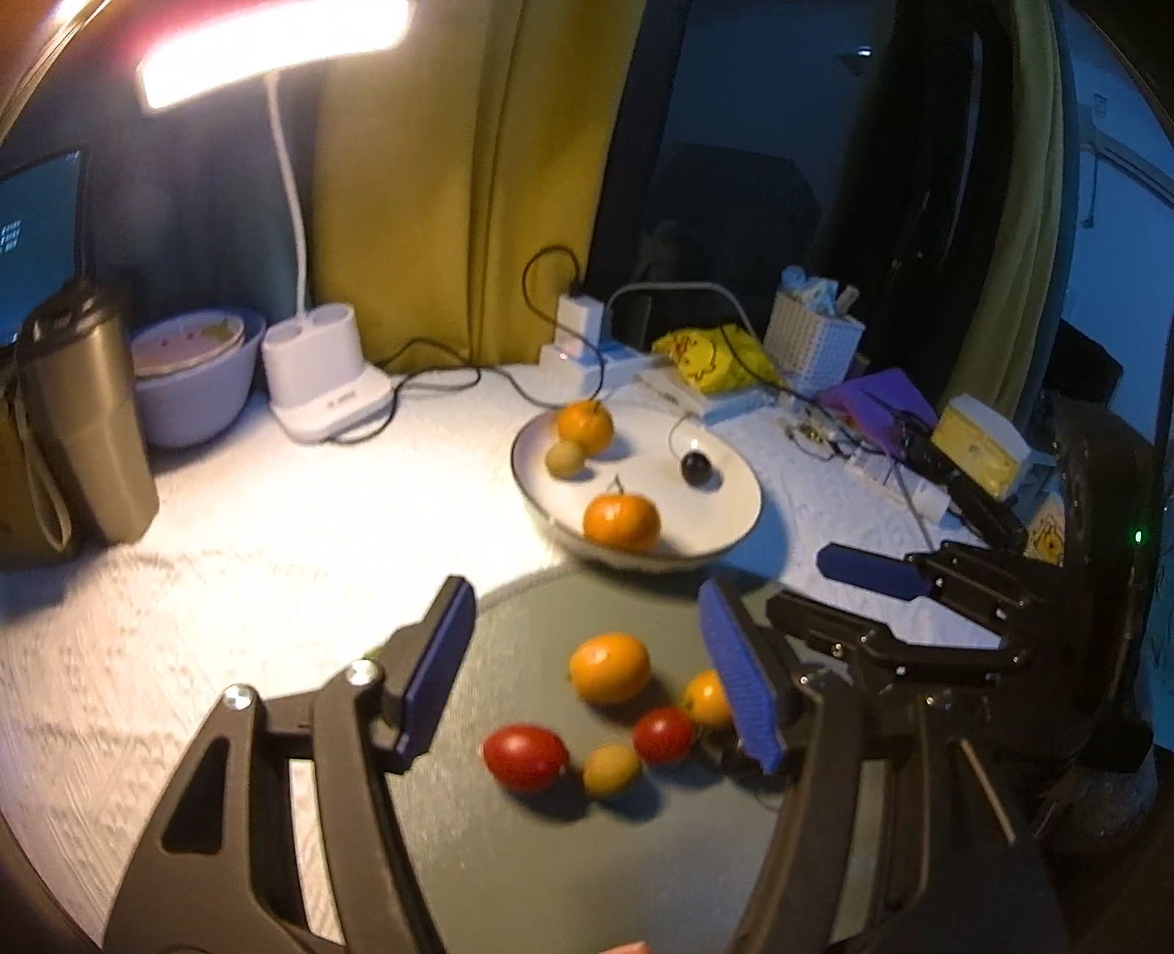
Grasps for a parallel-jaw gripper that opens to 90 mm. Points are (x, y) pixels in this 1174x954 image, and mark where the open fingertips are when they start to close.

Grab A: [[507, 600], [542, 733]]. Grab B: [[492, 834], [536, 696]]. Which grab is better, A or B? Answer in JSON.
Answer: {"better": "B", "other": "finger_hits_object"}

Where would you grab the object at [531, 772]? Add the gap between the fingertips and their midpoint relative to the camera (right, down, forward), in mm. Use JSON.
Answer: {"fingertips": [[511, 707], [542, 826]], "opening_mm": 57, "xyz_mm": [-24, 120, 156]}

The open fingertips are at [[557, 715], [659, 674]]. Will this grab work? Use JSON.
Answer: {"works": true}

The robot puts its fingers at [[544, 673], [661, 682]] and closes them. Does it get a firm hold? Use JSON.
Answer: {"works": true}

